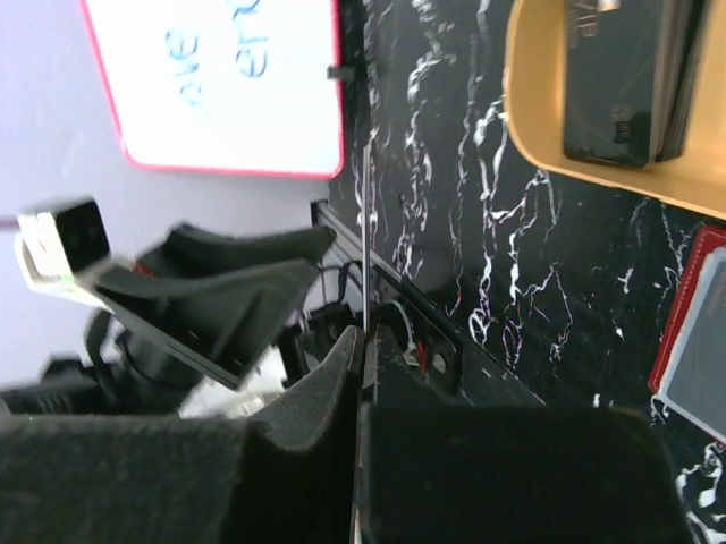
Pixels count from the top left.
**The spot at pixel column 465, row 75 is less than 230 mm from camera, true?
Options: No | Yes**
No

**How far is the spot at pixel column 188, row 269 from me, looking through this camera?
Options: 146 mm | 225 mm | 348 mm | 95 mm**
348 mm

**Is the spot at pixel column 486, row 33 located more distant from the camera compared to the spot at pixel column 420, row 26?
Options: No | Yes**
No

